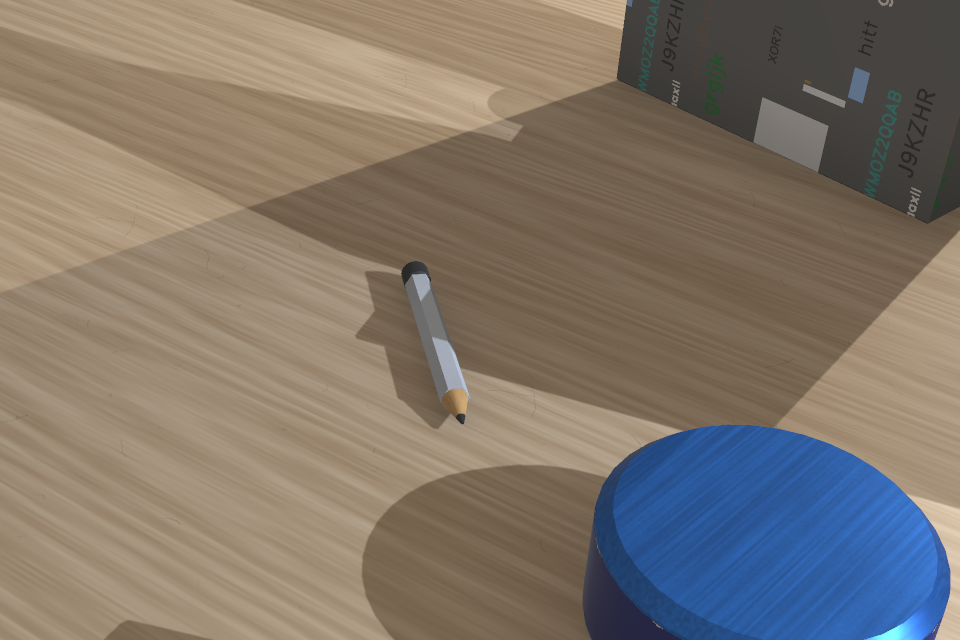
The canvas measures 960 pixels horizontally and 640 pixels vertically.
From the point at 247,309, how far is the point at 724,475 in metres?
0.182

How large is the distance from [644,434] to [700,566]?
9.9cm

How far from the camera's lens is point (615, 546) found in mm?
312

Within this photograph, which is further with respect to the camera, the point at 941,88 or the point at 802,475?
the point at 941,88

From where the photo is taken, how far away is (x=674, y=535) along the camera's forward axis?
314 mm

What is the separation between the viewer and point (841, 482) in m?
0.335

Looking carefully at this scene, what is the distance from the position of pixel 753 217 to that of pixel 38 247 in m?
0.268

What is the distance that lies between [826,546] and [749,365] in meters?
0.128

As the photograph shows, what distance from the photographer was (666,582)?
30.1 centimetres

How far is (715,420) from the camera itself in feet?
1.348

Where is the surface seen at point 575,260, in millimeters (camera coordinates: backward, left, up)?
(-486, -35, 22)

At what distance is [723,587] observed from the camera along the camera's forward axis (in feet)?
0.988

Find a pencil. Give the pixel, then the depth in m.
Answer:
(436,340), 0.422 m

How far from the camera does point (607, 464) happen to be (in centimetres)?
39.0

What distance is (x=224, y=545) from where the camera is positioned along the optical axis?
351mm

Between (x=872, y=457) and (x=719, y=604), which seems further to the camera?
(x=872, y=457)

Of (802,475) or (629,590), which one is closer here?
(629,590)

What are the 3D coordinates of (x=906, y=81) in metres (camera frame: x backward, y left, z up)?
(-0.512, -0.164, 0.091)
